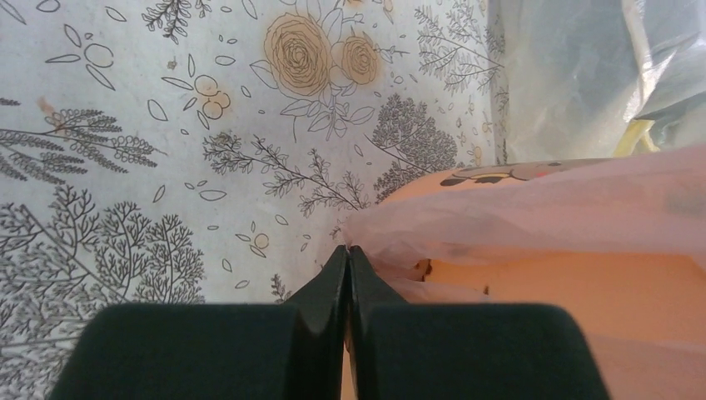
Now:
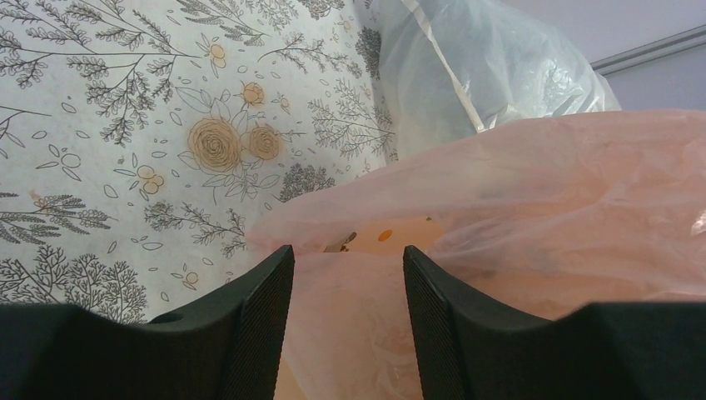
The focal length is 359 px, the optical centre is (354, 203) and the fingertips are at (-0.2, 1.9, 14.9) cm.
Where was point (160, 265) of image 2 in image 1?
[222, 222]
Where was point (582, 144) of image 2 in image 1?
out of view
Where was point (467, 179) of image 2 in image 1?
out of view
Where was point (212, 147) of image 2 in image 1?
[295, 57]
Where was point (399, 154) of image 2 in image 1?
[510, 95]
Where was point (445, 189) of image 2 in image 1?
out of view
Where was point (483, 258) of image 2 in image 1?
out of view
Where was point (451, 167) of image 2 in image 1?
out of view
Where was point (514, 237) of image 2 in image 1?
out of view
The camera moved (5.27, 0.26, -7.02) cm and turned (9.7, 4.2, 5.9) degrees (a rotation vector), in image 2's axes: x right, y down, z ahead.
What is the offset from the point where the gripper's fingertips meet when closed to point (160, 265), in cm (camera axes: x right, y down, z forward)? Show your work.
In image 1: (222, 222)
Lens distortion: small
Corrected for the turn = (222, 222) rotated by (-9.7, -4.2, -5.9) degrees = (193, 301)
Parallax in y = 301 − 265 = 36 px
Pixels from centre = 301 − 203 = 98 px
Depth = (focal length × move down − pixels from centre × move ahead) ÷ parallax = (359 × 0.26 − 98 × (-7.02)) ÷ 36 = (93.34 − (-687.96)) ÷ 36 = 781.3 ÷ 36 = 21.7 cm
Right of the camera ≈ -11.9 cm
Down from the camera ≈ 3.8 cm
From the fingertips = (right, down, depth) − fingertips = (-11.9, 3.8, 21.7) − (-0.2, 1.9, 14.9) = (-11.7, 1.9, 6.8) cm
Between the fingers? no
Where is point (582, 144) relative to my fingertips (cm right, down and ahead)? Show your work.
In image 1: out of view, so can't triangulate
Depth by eye ≈ 13.0 cm
Right of the camera = (x − centre x) × depth ÷ focal length = (582 − 354) × 13.0 ÷ 359 = 8.3 cm
Down from the camera = (y − centre y) × depth ÷ focal length = (144 − 203) × 13.0 ÷ 359 = -2.1 cm
From the fingertips = (right, down, depth) − fingertips = (8.3, -2.1, 13.0) − (-0.2, 1.9, 14.9) = (8.5, -4.0, -1.9) cm
Between the fingers? no
